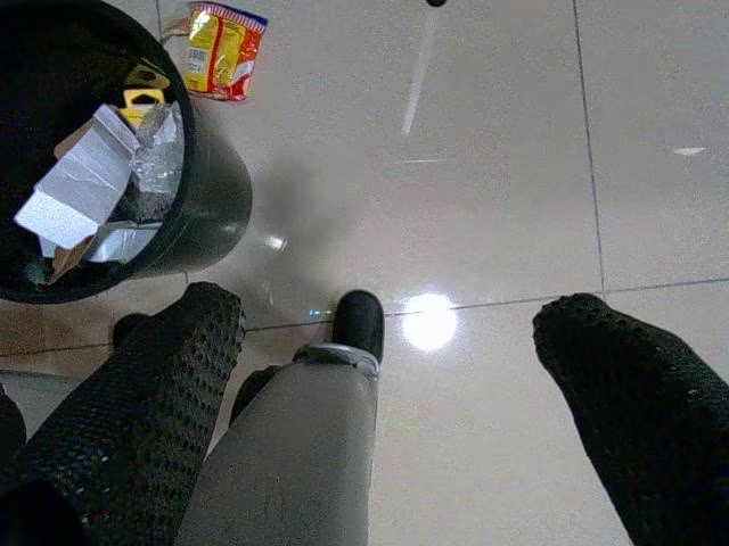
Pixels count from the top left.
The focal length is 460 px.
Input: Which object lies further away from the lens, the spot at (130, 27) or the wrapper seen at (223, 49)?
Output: The wrapper seen at (223, 49).
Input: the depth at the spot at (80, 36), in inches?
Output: 17.5 inches.
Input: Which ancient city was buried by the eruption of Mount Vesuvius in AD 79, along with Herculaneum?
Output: Pompeii
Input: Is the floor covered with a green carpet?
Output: No, the floor is made of shiny, pale tiles.
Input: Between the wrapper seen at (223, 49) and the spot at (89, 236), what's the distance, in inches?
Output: 12.4 inches.
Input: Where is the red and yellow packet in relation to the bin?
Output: The red and yellow packet is on the floor next to the bin.
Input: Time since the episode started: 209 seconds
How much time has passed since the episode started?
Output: 209 seconds have passed since the episode started.
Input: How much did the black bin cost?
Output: Can't tell from the photo.
